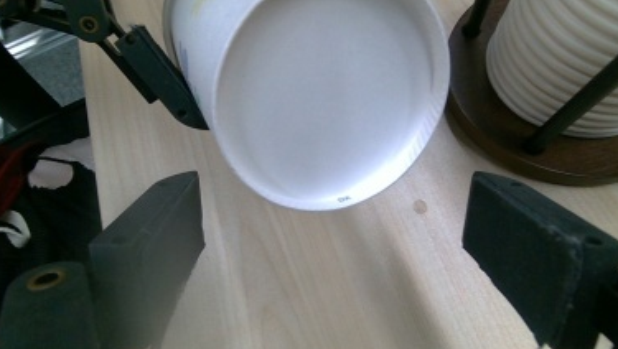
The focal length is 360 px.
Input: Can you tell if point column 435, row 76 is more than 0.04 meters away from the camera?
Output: Yes
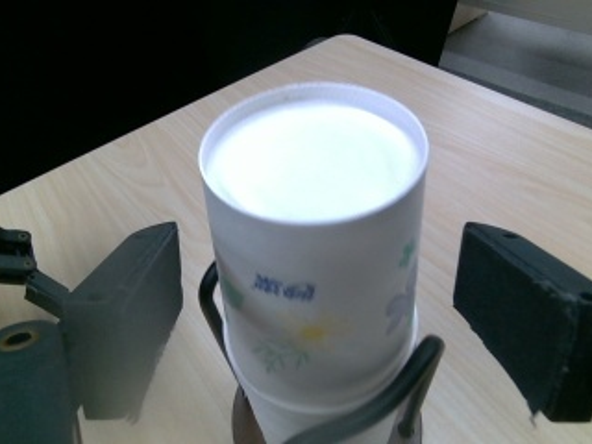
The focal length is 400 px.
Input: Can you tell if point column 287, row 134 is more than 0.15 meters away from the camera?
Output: No
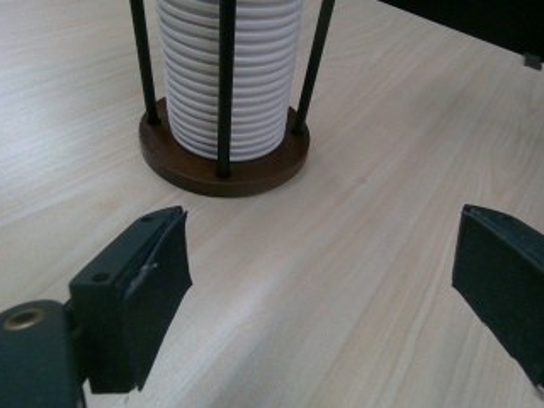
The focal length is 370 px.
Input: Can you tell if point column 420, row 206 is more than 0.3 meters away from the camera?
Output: No
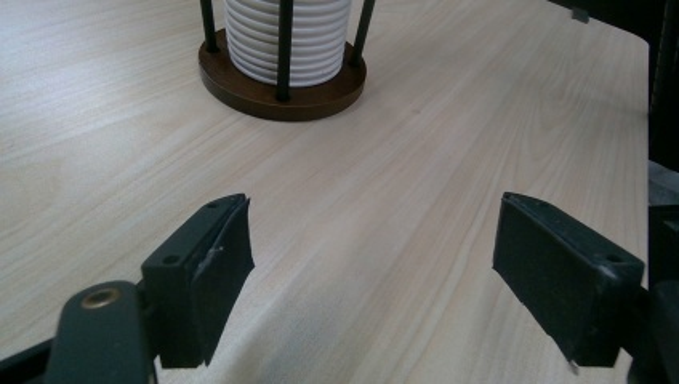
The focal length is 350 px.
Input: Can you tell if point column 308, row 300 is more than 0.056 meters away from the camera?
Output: Yes
